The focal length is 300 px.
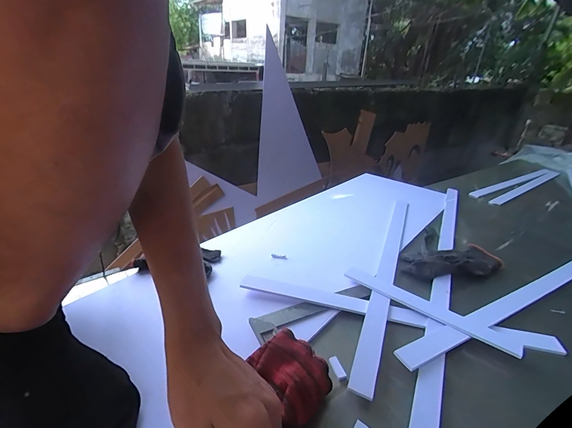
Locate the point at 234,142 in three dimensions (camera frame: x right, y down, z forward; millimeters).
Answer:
(-204, -287, 1201)

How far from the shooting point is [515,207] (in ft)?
2.623

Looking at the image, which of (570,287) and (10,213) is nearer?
(10,213)

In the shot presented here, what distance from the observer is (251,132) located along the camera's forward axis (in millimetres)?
1196

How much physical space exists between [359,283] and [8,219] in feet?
1.390

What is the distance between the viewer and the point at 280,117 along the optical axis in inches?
52.80

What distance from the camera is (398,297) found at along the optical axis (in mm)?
451

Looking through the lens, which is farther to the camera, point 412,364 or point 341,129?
point 341,129

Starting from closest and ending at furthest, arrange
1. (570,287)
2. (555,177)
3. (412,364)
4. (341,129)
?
(412,364) → (570,287) → (555,177) → (341,129)

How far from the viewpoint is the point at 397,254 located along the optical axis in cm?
55.0

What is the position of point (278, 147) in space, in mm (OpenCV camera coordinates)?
(-36, -308, 1384)

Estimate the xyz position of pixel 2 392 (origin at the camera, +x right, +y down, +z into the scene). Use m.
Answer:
(-0.263, 0.166, 0.282)

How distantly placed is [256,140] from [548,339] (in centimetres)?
104.3

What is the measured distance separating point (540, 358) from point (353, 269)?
0.255m

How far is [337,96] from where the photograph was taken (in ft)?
4.776

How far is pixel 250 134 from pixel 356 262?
826 millimetres

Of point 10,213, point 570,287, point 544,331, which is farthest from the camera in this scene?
point 570,287

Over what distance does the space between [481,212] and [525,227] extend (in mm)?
110

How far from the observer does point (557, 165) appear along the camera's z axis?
1.157 metres

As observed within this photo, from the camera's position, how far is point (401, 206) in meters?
0.796

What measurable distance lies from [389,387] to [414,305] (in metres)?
0.135

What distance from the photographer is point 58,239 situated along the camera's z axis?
0.180m

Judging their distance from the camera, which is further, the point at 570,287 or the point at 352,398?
the point at 570,287
